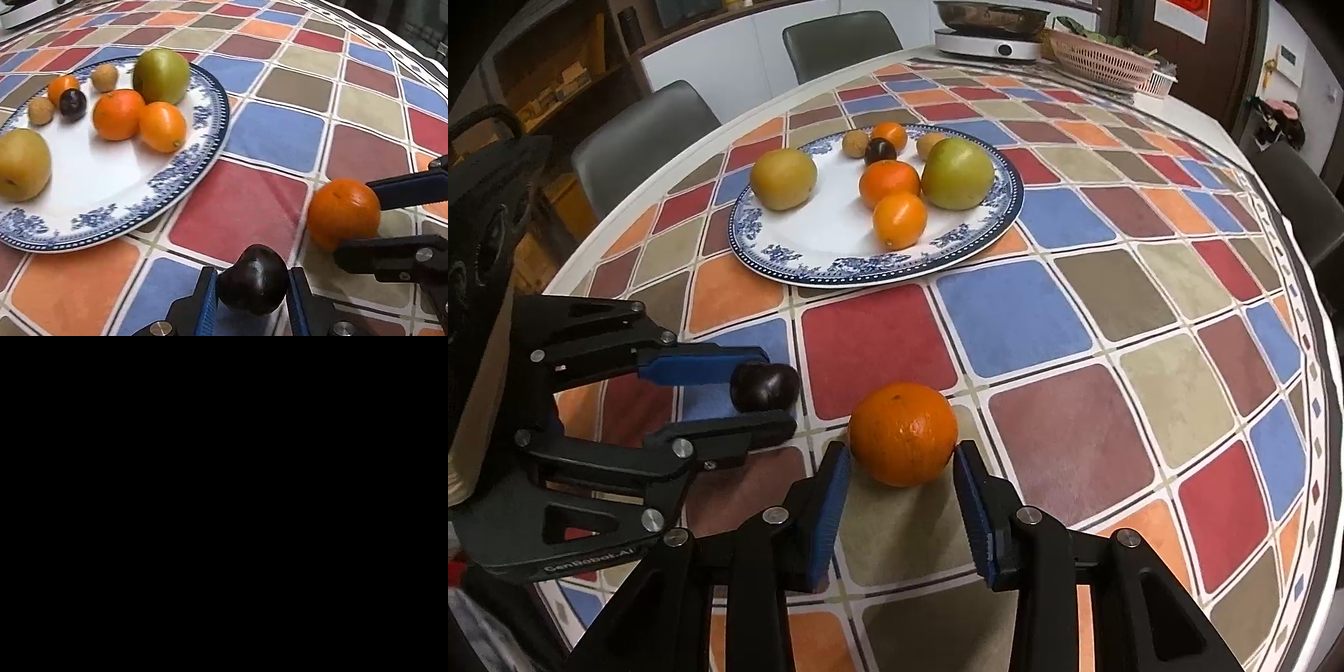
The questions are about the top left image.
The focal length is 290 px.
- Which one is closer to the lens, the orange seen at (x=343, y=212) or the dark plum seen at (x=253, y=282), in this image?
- the dark plum
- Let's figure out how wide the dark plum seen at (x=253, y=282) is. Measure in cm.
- 2.9 cm
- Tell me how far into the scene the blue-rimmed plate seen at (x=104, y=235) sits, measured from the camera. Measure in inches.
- 5.4 in
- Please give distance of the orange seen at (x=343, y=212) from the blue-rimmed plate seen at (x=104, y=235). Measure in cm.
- 12.4 cm
